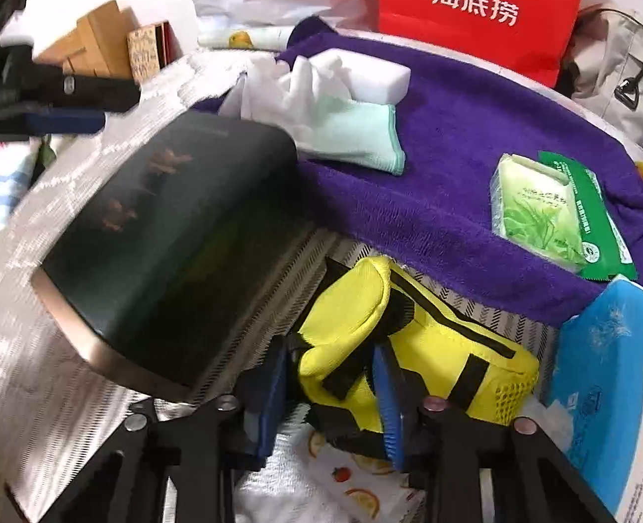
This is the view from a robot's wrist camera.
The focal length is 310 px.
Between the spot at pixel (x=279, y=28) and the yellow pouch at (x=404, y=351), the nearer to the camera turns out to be the yellow pouch at (x=404, y=351).
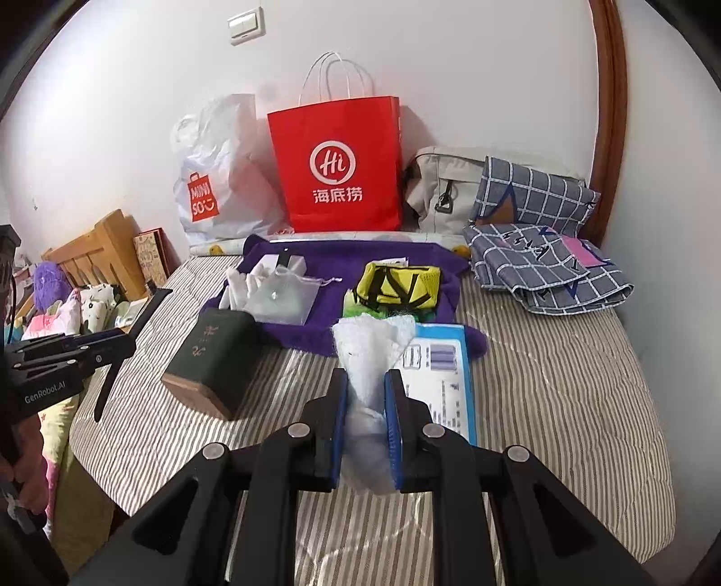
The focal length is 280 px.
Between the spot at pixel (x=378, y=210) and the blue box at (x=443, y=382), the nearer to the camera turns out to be the blue box at (x=443, y=382).
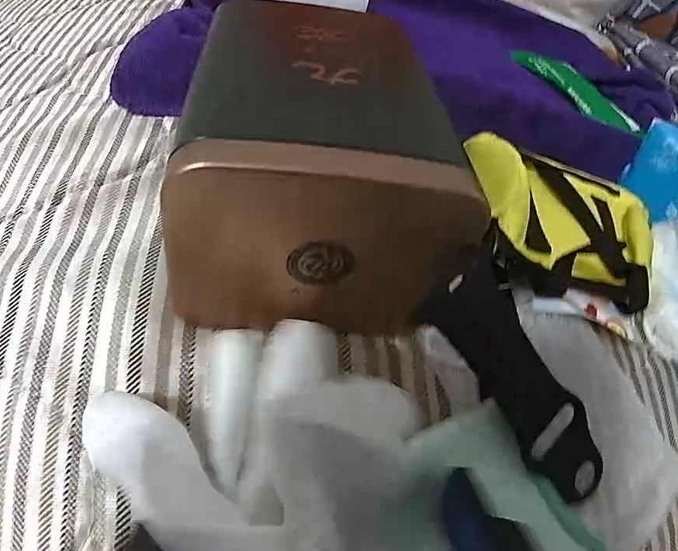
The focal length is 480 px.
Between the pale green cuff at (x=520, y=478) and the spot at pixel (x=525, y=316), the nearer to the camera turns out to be the pale green cuff at (x=520, y=478).
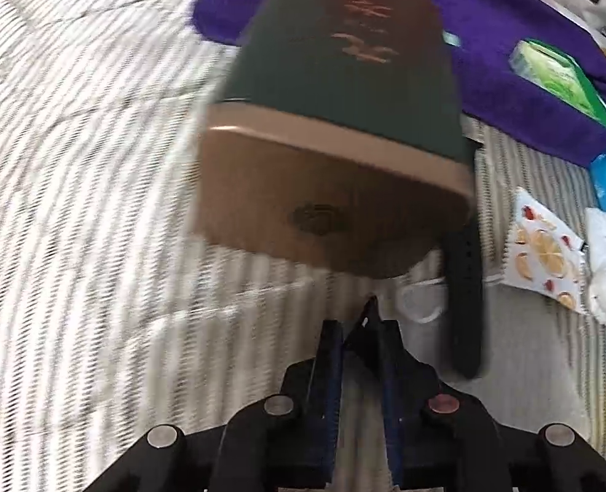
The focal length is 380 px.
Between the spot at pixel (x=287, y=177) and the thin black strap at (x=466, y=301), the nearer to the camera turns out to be the spot at pixel (x=287, y=177).
